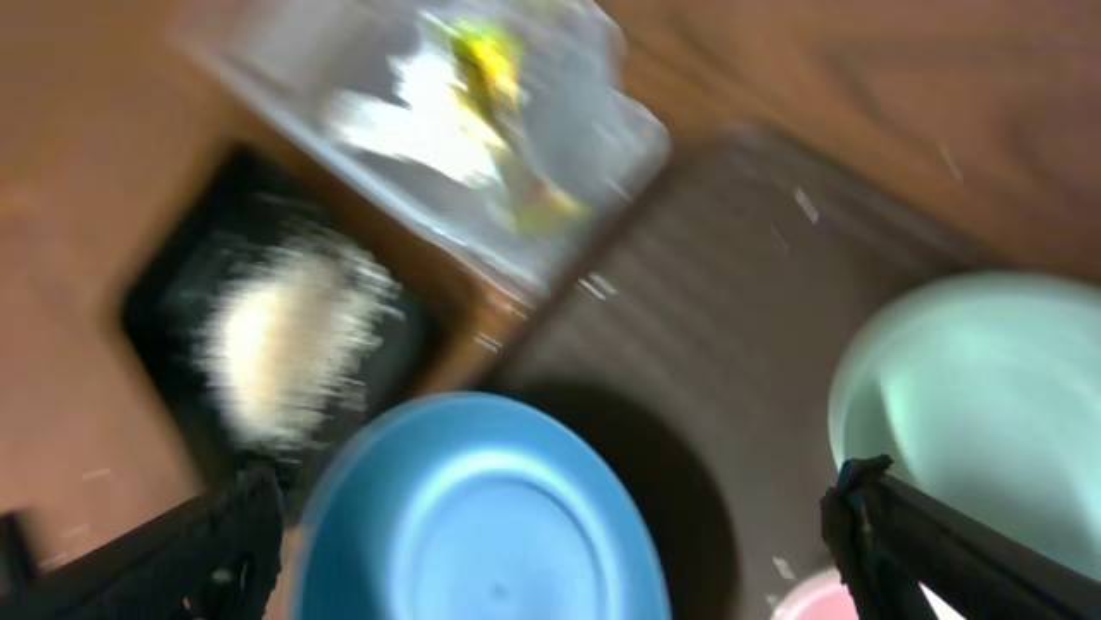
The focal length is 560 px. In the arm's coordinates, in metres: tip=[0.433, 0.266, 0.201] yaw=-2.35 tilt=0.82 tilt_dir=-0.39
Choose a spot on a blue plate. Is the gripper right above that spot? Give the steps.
Blue plate: at (472, 522)
Where the gripper would land: (707, 497)
Gap right in the picture ≈ -0.134 m
Gap up in the picture ≈ -0.015 m
Picture right, in the arm's axes = (cos(yaw), sin(yaw)) = (cos(-2.35), sin(-2.35)) = (-0.703, -0.711)
Picture up, in the arm's axes = (-sin(yaw), cos(yaw)) = (0.711, -0.703)
Move = gap right × picture right + gap up × picture up = -0.134 × (-0.703, -0.711) + (-0.015) × (0.711, -0.703) = (0.084, 0.106) m
New position = tip + move = (0.433, 0.266) + (0.084, 0.106) = (0.517, 0.372) m
Distance to move = √(0.084² + 0.106²) = 0.135 m
Lined up (within 0.02 m)? 0.135 ≥ 0.02, so no
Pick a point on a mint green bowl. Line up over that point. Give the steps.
Mint green bowl: at (965, 395)
Where the gripper would land: (707, 497)
Gap right in the picture ≈ 0.116 m
Gap up in the picture ≈ 0.043 m
Picture right, in the arm's axes = (cos(yaw), sin(yaw)) = (cos(-2.35), sin(-2.35)) = (-0.703, -0.711)
Picture up, in the arm's axes = (-sin(yaw), cos(yaw)) = (0.711, -0.703)
Move = gap right × picture right + gap up × picture up = 0.116 × (-0.703, -0.711) + 0.043 × (0.711, -0.703) = (-0.051, -0.113) m
New position = tip + move = (0.433, 0.266) + (-0.051, -0.113) = (0.382, 0.153) m
Distance to move = √((-0.051)² + (-0.113)²) = 0.124 m
Already lined up (within 0.02 m)? 0.124 ≥ 0.02, so no
